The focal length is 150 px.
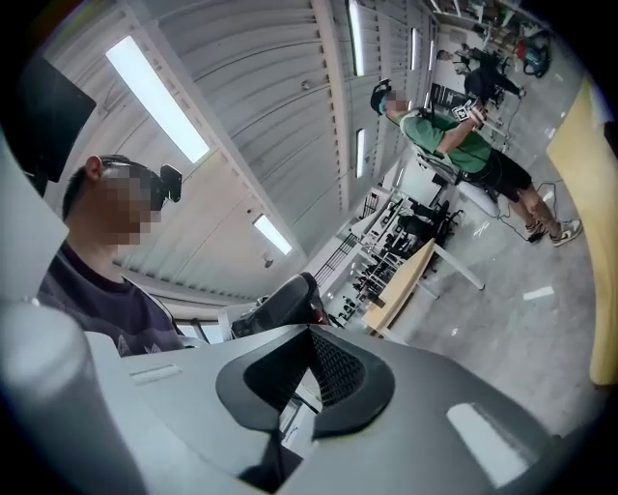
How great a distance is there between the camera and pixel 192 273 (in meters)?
1.865

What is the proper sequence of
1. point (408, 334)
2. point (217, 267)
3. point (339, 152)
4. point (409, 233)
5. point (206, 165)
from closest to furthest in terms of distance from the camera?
point (206, 165), point (408, 334), point (217, 267), point (339, 152), point (409, 233)

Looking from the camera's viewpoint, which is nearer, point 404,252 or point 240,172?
point 240,172

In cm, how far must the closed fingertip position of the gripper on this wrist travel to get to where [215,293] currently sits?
304.6

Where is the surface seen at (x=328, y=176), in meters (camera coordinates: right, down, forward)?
(0.426, -1.644, 2.937)

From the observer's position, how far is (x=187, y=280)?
6.077 feet

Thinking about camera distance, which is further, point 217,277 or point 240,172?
point 217,277

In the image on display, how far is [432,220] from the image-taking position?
291.5cm

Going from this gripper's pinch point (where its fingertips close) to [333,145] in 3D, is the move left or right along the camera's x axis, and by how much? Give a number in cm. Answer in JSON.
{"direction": "right", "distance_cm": 48.0}

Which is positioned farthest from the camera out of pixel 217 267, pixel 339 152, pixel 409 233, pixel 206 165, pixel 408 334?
pixel 409 233

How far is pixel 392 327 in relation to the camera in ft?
8.117

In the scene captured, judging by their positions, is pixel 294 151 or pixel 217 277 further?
pixel 217 277

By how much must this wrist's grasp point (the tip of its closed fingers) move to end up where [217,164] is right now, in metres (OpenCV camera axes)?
(-1.019, -1.037, 1.233)

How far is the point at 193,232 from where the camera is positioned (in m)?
1.576

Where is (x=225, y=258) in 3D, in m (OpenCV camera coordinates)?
(-1.384, 0.103, 2.224)

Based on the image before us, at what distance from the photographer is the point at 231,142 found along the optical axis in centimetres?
113.8

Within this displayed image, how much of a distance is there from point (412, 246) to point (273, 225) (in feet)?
10.200

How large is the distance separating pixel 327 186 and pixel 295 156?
1241mm

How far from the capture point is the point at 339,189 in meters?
3.561

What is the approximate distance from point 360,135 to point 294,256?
3.182m

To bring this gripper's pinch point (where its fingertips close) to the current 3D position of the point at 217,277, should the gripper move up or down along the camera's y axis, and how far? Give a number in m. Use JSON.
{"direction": "down", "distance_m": 0.399}

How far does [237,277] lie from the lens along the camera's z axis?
2.712 metres

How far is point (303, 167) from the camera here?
2311 millimetres

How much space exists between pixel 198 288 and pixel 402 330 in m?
3.515

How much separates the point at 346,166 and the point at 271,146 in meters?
1.935

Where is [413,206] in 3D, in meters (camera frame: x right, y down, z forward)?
(2.715, -1.194, 3.227)

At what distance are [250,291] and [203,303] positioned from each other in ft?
4.356
